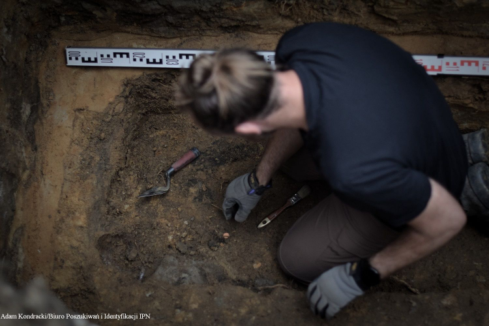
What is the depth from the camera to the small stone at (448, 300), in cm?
208.2
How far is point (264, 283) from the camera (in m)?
2.49
